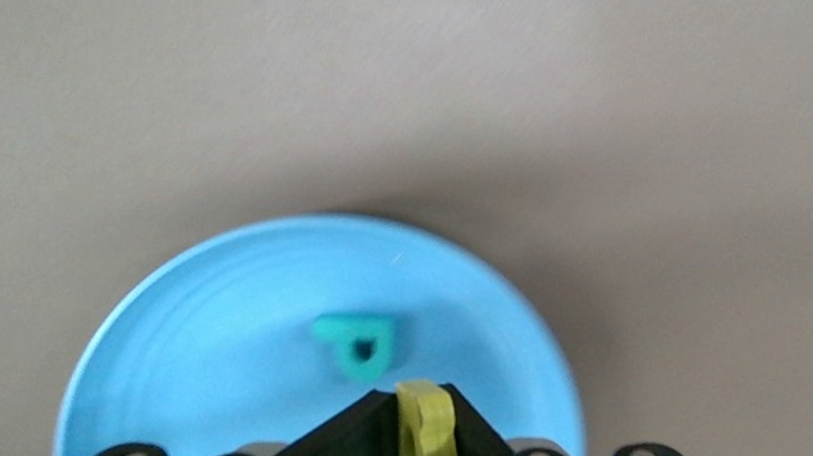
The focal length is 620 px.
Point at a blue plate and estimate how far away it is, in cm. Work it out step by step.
Location: (257, 334)
Edge pixels: (85, 351), (550, 334)
Size in the image = √((550 − 85)² + (351 − 334)²) = 465 px
True size ≈ 17.0 cm
Depth = focal length × true size ÷ size in the image = 620 × 17.0 ÷ 465 = 22.7 cm
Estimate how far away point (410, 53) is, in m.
0.241
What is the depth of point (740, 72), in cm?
25.2
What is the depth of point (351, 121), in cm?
24.2
